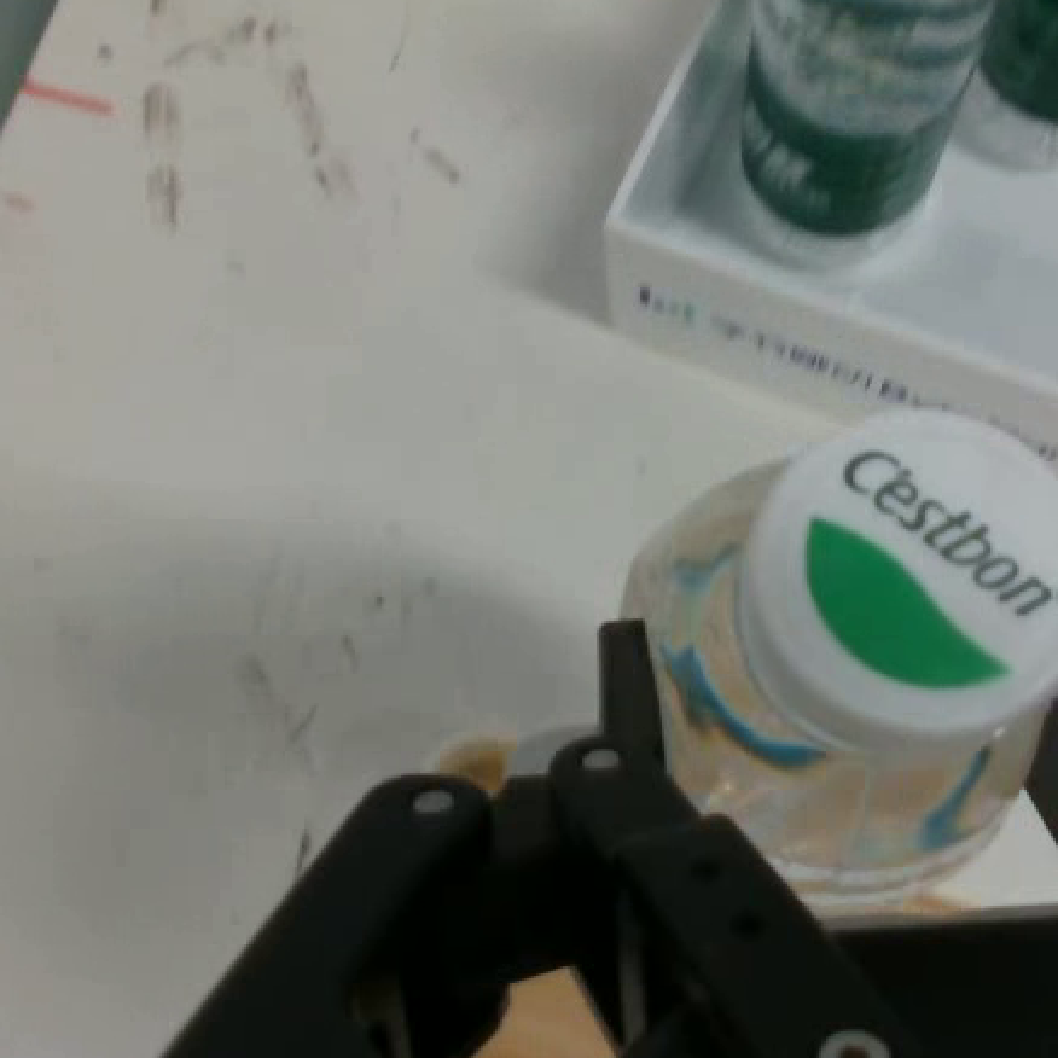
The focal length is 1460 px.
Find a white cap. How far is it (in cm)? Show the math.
Location: (919, 568)
Endpoints: (914, 411), (914, 752)
Span in pixels = 752 - 411 = 341 px
Physical span ≈ 3.7 cm
Depth = focal length · physical span / span in pixels = 1460 · 3.7 / 341 = 15.8 cm
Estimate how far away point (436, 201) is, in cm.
48.0
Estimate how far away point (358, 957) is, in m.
0.115
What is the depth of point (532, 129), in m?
0.486
